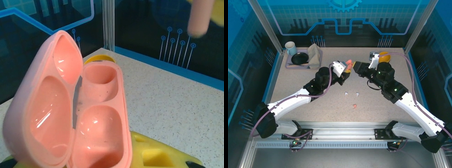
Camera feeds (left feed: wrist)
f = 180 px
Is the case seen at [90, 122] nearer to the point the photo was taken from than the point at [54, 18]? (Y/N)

Y.

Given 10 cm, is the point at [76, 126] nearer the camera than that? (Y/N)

Y.

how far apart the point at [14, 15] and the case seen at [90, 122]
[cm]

Approximately 53.3 cm.

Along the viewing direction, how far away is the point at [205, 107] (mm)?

Approximately 524 mm.

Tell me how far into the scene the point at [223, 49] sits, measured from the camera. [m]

Approximately 0.583 m.

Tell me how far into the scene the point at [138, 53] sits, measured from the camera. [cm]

Approximately 79.9 cm.

